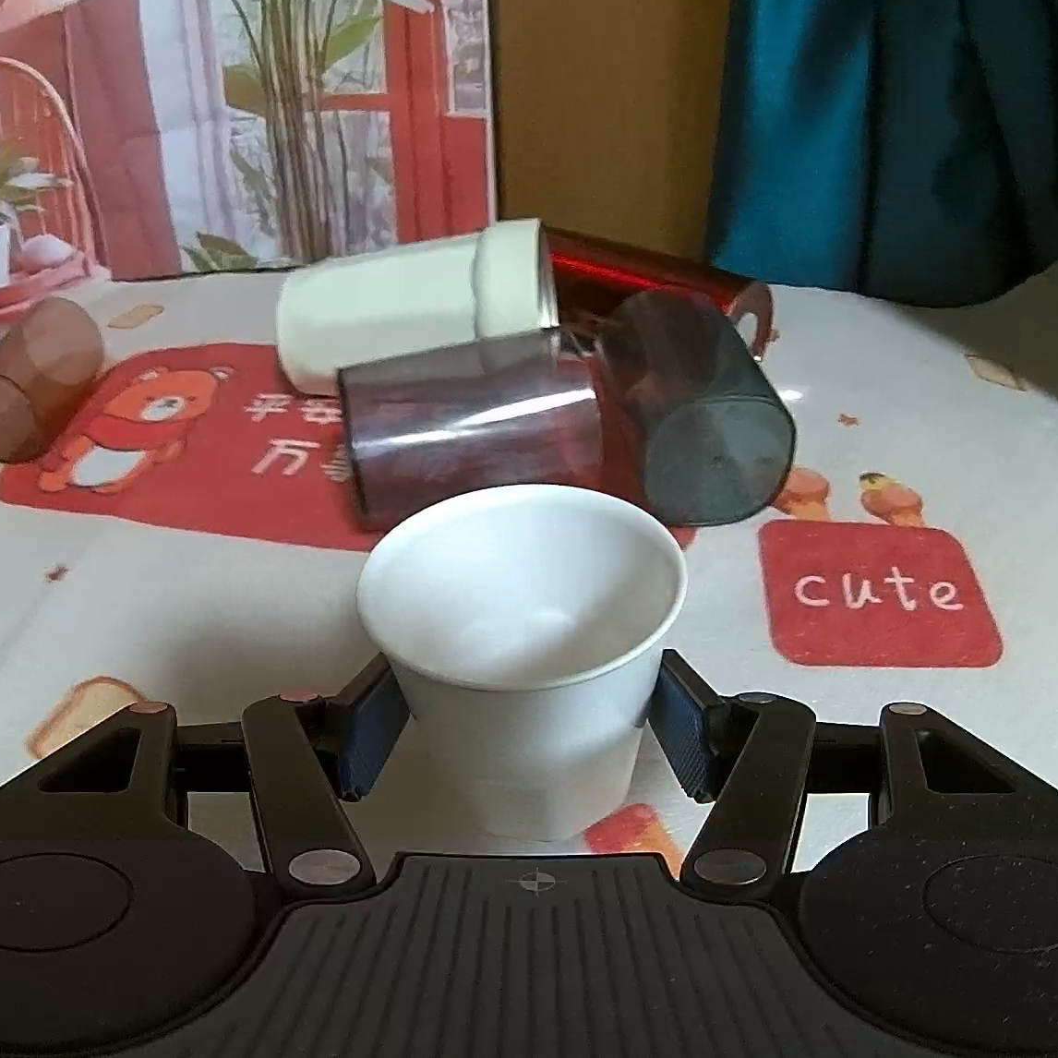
Input: 10 centimeters of clearance, enough for the white paper cup at [522, 609]?
Output: yes
Input: So how far away from us is the blue cloth at [954, 102] in this picture (cm)? A rough figure will do. Reply in plain English.
Output: From the viewpoint of this photo, the blue cloth at [954, 102] is 33 centimeters away.
Input: The white paper cup at [522, 609] — depth (cm)? A rough figure will do. Reply in plain English.
Output: Relative to the camera, the white paper cup at [522, 609] sits at a depth of 14 centimeters.
